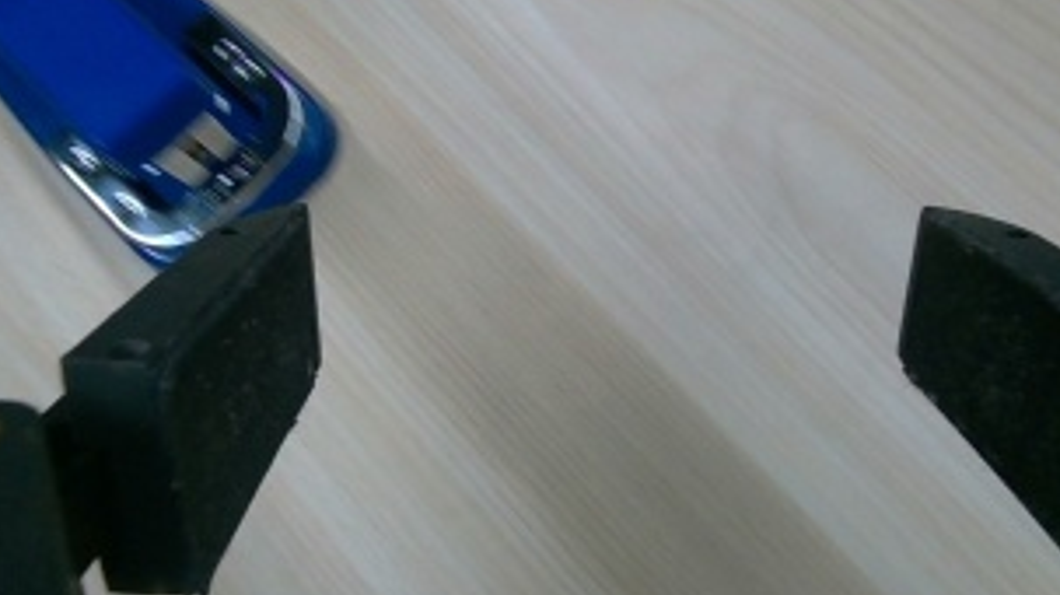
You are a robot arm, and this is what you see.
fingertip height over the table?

7.5 centimetres.

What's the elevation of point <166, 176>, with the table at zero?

1.9 centimetres.

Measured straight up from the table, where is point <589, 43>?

0.0 centimetres.

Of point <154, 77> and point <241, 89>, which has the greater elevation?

Point <154, 77>.

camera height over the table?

18.3 centimetres.

